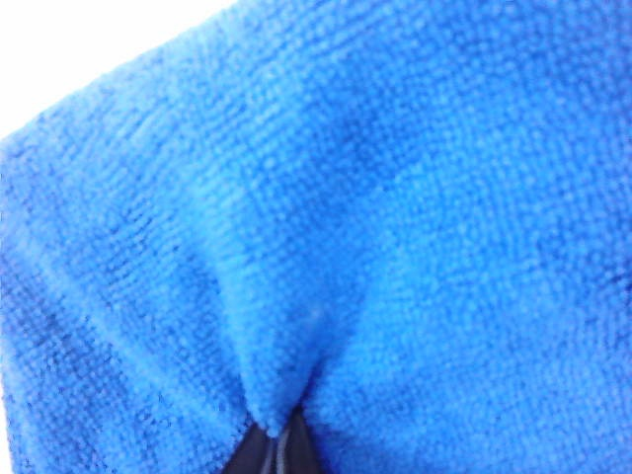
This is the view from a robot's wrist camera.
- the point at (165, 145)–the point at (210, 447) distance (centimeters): 6.4
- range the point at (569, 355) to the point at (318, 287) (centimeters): 4.9
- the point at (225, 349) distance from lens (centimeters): 9.3
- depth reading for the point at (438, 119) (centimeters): 8.1
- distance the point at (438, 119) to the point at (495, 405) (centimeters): 5.7
